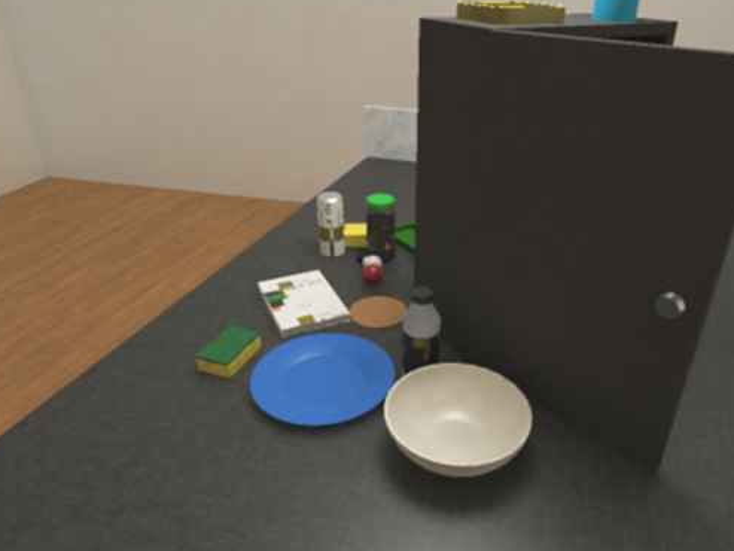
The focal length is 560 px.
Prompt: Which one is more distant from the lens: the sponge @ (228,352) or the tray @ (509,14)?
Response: the sponge

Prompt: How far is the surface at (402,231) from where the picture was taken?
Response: approximately 52.2 inches

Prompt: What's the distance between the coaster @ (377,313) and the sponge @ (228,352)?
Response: approximately 10.6 inches

